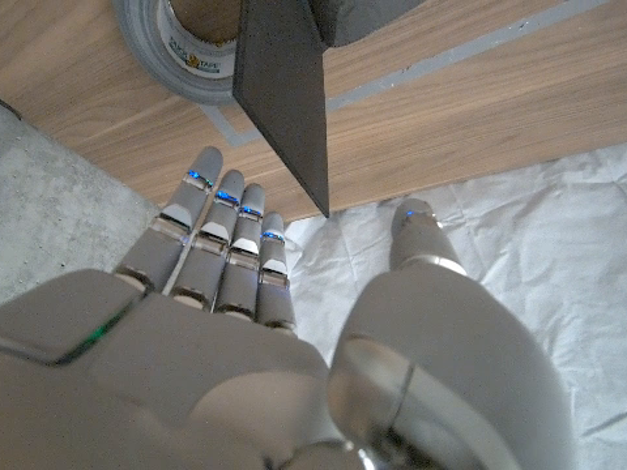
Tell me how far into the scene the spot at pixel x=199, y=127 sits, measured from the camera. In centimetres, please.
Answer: Around 37.6 centimeters.
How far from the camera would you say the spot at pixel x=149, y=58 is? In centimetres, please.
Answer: Approximately 24.1 centimeters.
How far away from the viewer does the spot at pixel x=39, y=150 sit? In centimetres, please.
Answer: The spot at pixel x=39, y=150 sits about 35.3 centimeters away.
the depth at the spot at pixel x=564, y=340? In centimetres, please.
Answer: 42.5 centimeters, roughly.
